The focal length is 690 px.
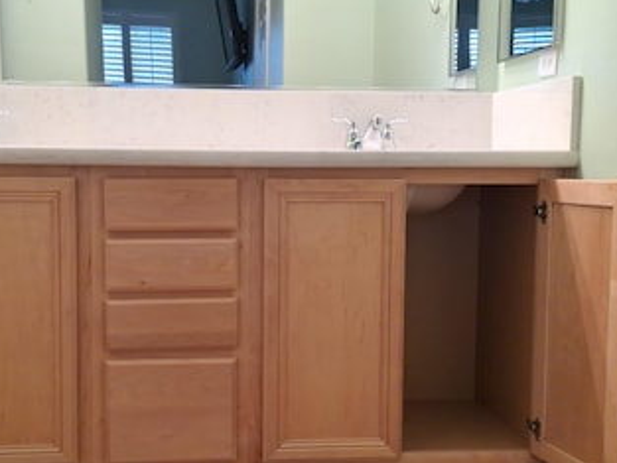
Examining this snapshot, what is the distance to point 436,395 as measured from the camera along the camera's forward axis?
2194mm

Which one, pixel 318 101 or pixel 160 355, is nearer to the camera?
pixel 160 355

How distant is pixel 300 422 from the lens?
161cm

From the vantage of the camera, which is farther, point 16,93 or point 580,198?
point 16,93

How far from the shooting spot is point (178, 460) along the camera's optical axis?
1.56 m

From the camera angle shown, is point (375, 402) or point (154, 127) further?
point (154, 127)

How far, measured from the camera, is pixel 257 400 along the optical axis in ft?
5.22

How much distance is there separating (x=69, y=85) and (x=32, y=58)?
0.49ft

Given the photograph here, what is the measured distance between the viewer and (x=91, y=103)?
1.98m

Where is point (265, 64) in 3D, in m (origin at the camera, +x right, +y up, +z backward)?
(-0.14, 0.52, -2.13)

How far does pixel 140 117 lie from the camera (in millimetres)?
2011

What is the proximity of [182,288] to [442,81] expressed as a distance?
1.15 m

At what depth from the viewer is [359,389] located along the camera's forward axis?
1628mm

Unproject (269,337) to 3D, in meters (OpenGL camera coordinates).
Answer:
(-0.09, -0.25, -1.58)

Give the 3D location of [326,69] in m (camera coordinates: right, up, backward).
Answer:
(0.05, 0.51, -2.17)

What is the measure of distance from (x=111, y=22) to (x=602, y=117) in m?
1.38

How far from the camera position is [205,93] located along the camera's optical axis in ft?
6.76

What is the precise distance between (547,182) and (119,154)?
39.3 inches

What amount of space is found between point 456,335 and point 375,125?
27.9 inches

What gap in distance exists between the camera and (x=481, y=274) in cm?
216

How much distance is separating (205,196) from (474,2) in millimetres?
1193
